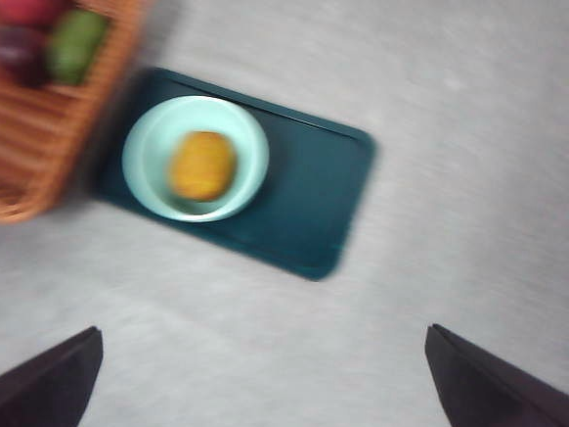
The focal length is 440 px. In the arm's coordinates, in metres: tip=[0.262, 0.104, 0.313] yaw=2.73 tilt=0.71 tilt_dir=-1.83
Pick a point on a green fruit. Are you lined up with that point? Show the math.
Green fruit: pixel (75, 43)
Where the gripper would land if lowered straight down: (303, 371)
Offset right in the picture ≈ -0.212 m
Offset up in the picture ≈ 0.301 m
Picture right, in the arm's axes = (cos(yaw), sin(yaw)) = (cos(2.73), sin(2.73)) = (-0.916, 0.400)
Picture up, in the arm's axes = (-sin(yaw), cos(yaw)) = (-0.400, -0.916)
Move = offset right · picture right + offset up · picture up = -0.212 · (-0.916, 0.400) + 0.301 · (-0.400, -0.916) = (0.074, -0.361) m
Goal = tip + move = (0.262, 0.104) + (0.074, -0.361) = (0.336, -0.257) m
Length of the move = √(0.074² + (-0.361)²) = 0.369 m
Lined up (within 0.02 m)? 0.369 ≥ 0.02, so no
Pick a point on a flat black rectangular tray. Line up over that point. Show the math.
Flat black rectangular tray: pixel (304, 206)
Where the gripper would land if lowered straight down: (303, 371)
Offset right in the picture ≈ 0.004 m
Offset up in the picture ≈ 0.155 m
Picture right, in the arm's axes = (cos(yaw), sin(yaw)) = (cos(2.73), sin(2.73)) = (-0.916, 0.400)
Picture up, in the arm's axes = (-sin(yaw), cos(yaw)) = (-0.400, -0.916)
Move = offset right · picture right + offset up · picture up = 0.004 · (-0.916, 0.400) + 0.155 · (-0.400, -0.916) = (-0.066, -0.140) m
Goal = tip + move = (0.262, 0.104) + (-0.066, -0.140) = (0.196, -0.036) m
Length of the move = √((-0.066)² + (-0.140)²) = 0.155 m
Lined up already (within 0.02 m)? 0.155 ≥ 0.02, so no
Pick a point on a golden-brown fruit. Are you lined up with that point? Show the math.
Golden-brown fruit: pixel (203, 165)
Where the gripper would land if lowered straight down: (303, 371)
Offset right in the picture ≈ -0.084 m
Offset up in the picture ≈ 0.176 m
Picture right, in the arm's axes = (cos(yaw), sin(yaw)) = (cos(2.73), sin(2.73)) = (-0.916, 0.400)
Picture up, in the arm's axes = (-sin(yaw), cos(yaw)) = (-0.400, -0.916)
Move = offset right · picture right + offset up · picture up = -0.084 · (-0.916, 0.400) + 0.176 · (-0.400, -0.916) = (0.007, -0.195) m
Goal = tip + move = (0.262, 0.104) + (0.007, -0.195) = (0.269, -0.091) m
Length of the move = √(0.007² + (-0.195)²) = 0.195 m
Lined up (within 0.02 m)? 0.195 ≥ 0.02, so no
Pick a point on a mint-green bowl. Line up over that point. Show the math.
Mint-green bowl: pixel (149, 157)
Where the gripper would land if lowered straight down: (303, 371)
Offset right in the picture ≈ -0.137 m
Offset up in the picture ≈ 0.187 m
Picture right, in the arm's axes = (cos(yaw), sin(yaw)) = (cos(2.73), sin(2.73)) = (-0.916, 0.400)
Picture up, in the arm's axes = (-sin(yaw), cos(yaw)) = (-0.400, -0.916)
Move = offset right · picture right + offset up · picture up = -0.137 · (-0.916, 0.400) + 0.187 · (-0.400, -0.916) = (0.051, -0.226) m
Goal = tip + move = (0.262, 0.104) + (0.051, -0.226) = (0.313, -0.122) m
Length of the move = √(0.051² + (-0.226)²) = 0.232 m
Lined up already (within 0.02 m)? 0.232 ≥ 0.02, so no
